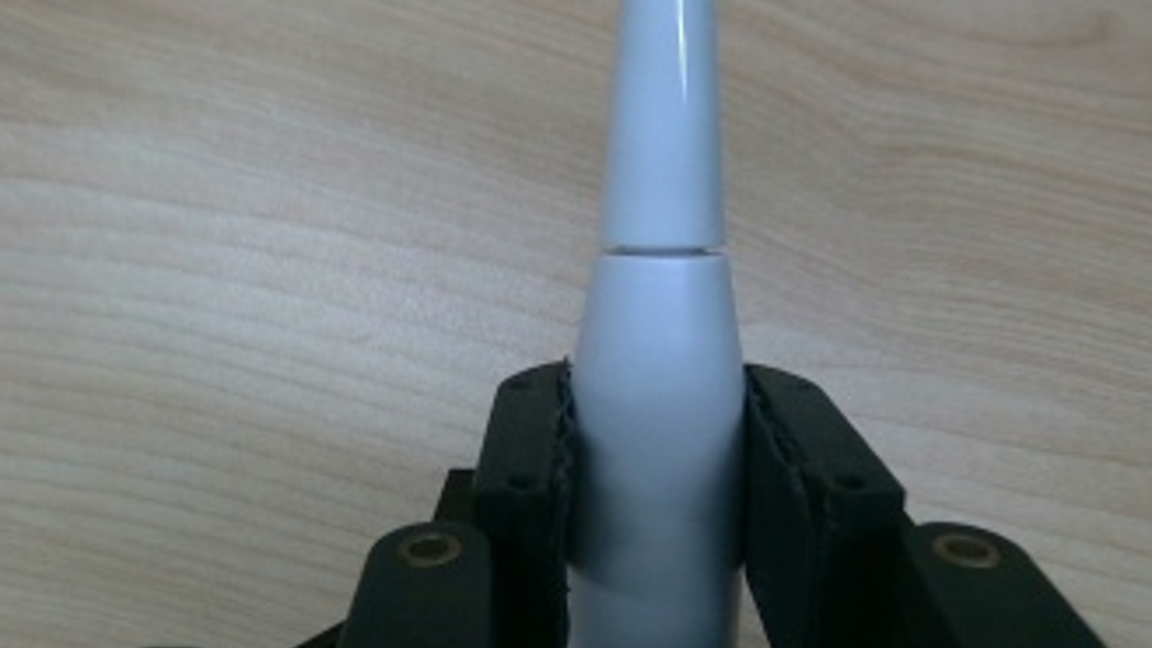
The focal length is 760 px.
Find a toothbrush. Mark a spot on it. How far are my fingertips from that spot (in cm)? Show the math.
Where the fingertips would meet: at (647, 422), depth ≈ 11.2 cm
Toothbrush: at (656, 362), depth ≈ 8.7 cm
Ahead = object depth - fingertip depth = 8.7 - 11.2 = -2.5 cm
Right of the fingertips ≈ -0.1 cm
Down from the fingertips ≈ -0.8 cm
Straight-line distance = sqrt(ahead^2 + right^2 + down^2) = sqrt((-2.5)^2 + (-0.1)^2 + (-0.8)^2) = 2.6 cm
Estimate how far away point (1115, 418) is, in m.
0.168
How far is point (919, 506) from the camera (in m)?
0.166
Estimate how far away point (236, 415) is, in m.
0.167
